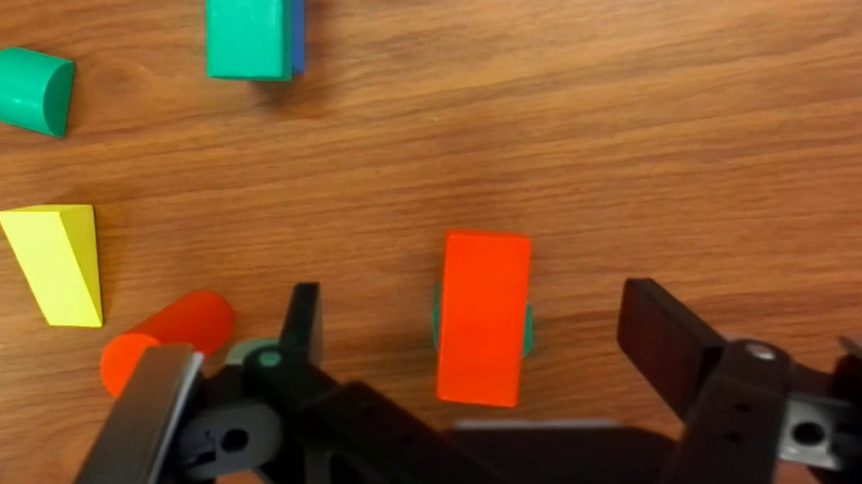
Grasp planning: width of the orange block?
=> Somewhere near 1 in.
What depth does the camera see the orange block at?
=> 8 in or so.
